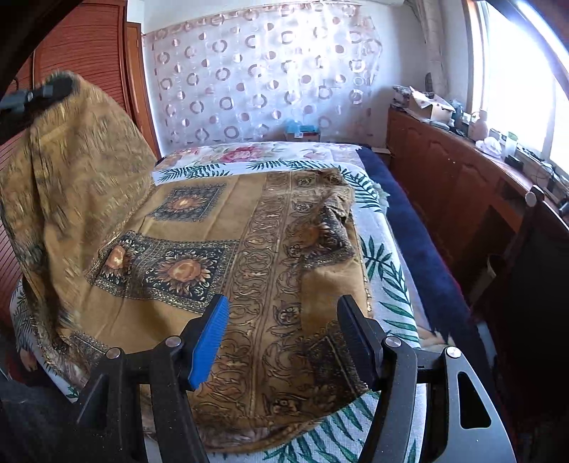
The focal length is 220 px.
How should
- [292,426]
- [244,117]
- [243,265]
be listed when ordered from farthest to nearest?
[244,117] > [243,265] > [292,426]

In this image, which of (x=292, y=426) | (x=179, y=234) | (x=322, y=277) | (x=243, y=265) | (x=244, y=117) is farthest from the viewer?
(x=244, y=117)

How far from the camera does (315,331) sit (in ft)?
0.45

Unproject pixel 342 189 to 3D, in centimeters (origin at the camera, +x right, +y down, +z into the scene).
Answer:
(7.6, -7.0, 27.3)

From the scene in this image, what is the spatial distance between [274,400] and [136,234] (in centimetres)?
26.1

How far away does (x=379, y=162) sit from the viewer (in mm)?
1138

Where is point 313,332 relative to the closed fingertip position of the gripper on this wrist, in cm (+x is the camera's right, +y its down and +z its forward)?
(1.9, 2.3, 1.0)

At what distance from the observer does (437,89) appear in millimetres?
1171

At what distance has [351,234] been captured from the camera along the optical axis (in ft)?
0.74

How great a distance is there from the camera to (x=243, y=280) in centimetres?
19.5

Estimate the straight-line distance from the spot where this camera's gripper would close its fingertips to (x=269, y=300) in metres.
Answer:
0.05

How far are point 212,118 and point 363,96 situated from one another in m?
1.44

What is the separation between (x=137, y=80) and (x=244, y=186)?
2247mm

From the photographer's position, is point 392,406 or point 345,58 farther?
point 345,58

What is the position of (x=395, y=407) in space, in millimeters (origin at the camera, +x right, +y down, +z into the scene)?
(32, 46, 43)

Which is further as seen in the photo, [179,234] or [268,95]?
[268,95]

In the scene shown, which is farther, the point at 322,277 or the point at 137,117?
the point at 137,117

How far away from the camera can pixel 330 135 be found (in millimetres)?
1875

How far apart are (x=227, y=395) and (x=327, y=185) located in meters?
0.28

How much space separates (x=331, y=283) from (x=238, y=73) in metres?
2.11

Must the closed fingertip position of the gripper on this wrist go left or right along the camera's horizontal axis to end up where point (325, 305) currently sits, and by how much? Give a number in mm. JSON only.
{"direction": "right", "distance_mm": 29}

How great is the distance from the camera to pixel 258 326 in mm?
156

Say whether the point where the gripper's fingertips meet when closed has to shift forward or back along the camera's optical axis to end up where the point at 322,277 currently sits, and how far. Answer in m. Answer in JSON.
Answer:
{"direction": "forward", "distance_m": 0.045}

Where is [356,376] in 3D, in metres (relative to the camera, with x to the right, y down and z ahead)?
(0.039, 0.071, 0.098)

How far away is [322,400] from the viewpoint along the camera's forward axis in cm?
9.8

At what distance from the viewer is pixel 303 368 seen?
120 mm

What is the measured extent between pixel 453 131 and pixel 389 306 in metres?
1.59
